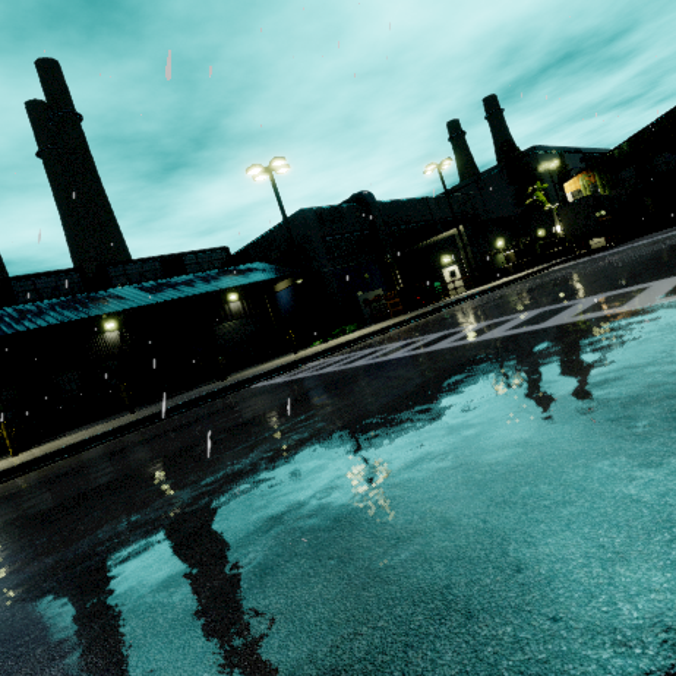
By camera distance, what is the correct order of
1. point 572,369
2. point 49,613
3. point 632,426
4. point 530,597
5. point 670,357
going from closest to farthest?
point 530,597
point 632,426
point 49,613
point 670,357
point 572,369

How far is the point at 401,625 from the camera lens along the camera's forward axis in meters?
1.89

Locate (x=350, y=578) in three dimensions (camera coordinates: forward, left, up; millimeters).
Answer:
(2356, -69, -1177)

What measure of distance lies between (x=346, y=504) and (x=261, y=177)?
24.7 meters

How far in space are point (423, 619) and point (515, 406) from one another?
2.63 meters

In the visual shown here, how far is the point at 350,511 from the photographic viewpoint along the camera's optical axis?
315 cm

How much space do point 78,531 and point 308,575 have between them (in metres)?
3.63

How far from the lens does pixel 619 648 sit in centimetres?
142

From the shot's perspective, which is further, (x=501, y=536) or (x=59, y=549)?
(x=59, y=549)

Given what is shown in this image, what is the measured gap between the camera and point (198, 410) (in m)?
14.2

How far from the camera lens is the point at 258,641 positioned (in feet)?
7.01

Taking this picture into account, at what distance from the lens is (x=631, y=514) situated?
2026 millimetres

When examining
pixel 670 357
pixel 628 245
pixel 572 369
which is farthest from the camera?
pixel 628 245

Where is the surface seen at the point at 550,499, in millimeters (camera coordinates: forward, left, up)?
(2388, -1107, -834)

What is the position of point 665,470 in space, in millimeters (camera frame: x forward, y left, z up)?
(2264, -1643, -662)

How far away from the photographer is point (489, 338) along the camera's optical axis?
8739mm

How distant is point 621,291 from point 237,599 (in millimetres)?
9251

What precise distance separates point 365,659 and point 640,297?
7.87m

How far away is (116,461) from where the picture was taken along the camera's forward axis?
9.28m

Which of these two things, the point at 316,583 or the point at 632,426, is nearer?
the point at 316,583

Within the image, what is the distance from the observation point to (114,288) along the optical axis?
33773mm

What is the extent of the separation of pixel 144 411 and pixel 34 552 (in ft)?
44.4

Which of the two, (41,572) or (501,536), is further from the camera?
(41,572)
